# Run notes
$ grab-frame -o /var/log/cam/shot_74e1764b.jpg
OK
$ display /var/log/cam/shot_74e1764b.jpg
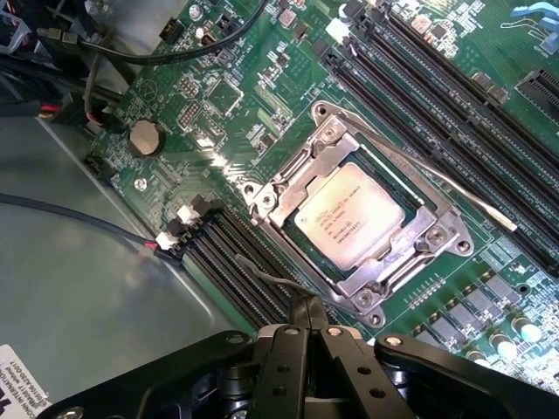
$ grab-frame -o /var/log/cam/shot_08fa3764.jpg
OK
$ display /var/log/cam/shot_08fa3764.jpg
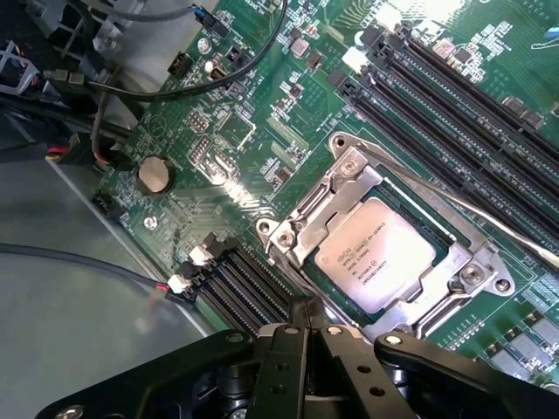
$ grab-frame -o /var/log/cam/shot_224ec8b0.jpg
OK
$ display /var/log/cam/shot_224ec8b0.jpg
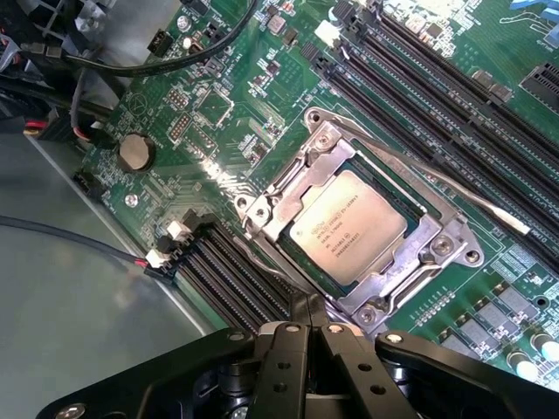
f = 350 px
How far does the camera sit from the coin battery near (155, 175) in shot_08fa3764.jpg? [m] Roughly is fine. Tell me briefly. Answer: Depth: 0.19m.
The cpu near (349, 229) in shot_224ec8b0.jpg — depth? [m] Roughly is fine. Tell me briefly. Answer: Depth: 0.15m.
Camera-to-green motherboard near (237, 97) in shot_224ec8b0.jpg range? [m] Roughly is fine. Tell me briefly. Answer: It's roughly 0.18m from the lens.
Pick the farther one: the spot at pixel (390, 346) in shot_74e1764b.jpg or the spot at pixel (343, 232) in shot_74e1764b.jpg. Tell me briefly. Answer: I'd go with the spot at pixel (343, 232) in shot_74e1764b.jpg.
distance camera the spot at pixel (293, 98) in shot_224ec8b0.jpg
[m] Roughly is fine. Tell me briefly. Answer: Close to 0.17m.
